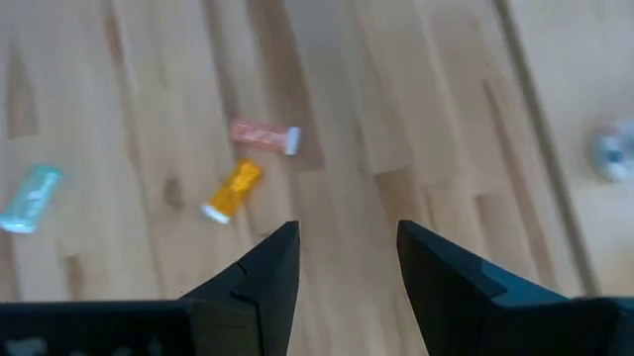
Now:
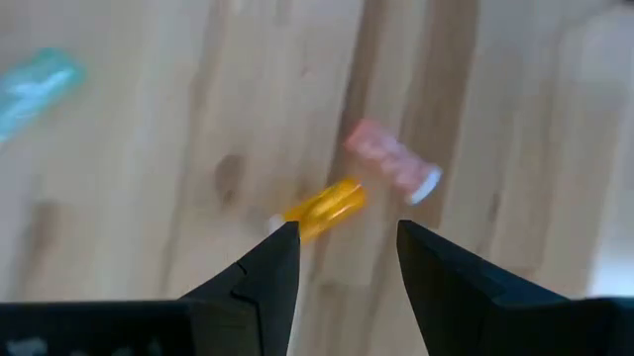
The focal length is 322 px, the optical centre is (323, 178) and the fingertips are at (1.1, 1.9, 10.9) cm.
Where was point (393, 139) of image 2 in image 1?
[264, 121]
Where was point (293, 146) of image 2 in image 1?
[204, 155]
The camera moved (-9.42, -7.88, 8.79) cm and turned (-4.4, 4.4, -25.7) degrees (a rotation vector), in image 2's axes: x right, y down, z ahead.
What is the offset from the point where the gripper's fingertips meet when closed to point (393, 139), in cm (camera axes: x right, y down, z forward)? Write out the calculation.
In image 1: (264, 121)
Lens distortion: small
Corrected for the turn = (264, 121) rotated by (4.4, -4.4, 25.7) degrees = (275, 69)
Shift in x = 275 − 393 = -118 px
Pixels from centre = 275 − 323 = -48 px
Depth = (focal length × move right − pixels from centre × move ahead) / shift = (322 × (-9.42) − (-48) × 8.79) / (-118) = (-3033.24 − (-421.92)) / (-118) = -2611.32 / (-118) = 22.1 cm
Right of the camera = (x − centre x) × depth / focal length = (393 − 323) × 22.1 / 322 = 4.8 cm
Down from the camera = (y − centre y) × depth / focal length = (139 − 178) × 22.1 / 322 = -2.7 cm
From the fingertips = (right, down, depth) − fingertips = (4.8, -2.7, 22.1) − (1.1, 1.9, 10.9) = (3.7, -4.6, 11.2) cm
Between the fingers? no
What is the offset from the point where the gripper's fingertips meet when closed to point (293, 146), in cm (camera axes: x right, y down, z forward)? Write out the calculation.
In image 1: (204, 155)
Lens distortion: small
Corrected for the turn = (204, 155) rotated by (4.4, -4.4, 25.7) degrees = (202, 72)
Shift in x = 202 − 293 = -91 px
Pixels from centre = 202 − 323 = -121 px
Depth = (focal length × move right − pixels from centre × move ahead) / shift = (322 × (-9.42) − (-121) × 8.79) / (-91) = (-3033.24 − (-1063.59)) / (-91) = -1969.65 / (-91) = 21.6 cm
Right of the camera = (x − centre x) × depth / focal length = (293 − 323) × 21.6 / 322 = -2.0 cm
Down from the camera = (y − centre y) × depth / focal length = (146 − 178) × 21.6 / 322 = -2.1 cm
From the fingertips = (right, down, depth) − fingertips = (-2.0, -2.1, 21.6) − (1.1, 1.9, 10.9) = (-3.1, -4.0, 10.7) cm
Between the fingers? no
